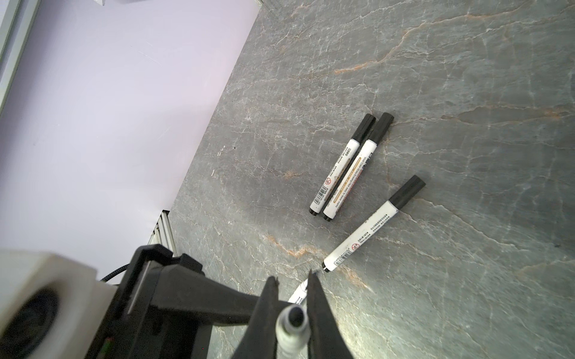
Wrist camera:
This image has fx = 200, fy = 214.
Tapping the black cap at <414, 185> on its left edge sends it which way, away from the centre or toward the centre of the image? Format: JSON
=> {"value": "away from the centre"}
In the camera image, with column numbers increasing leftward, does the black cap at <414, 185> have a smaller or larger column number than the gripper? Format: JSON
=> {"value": "smaller"}
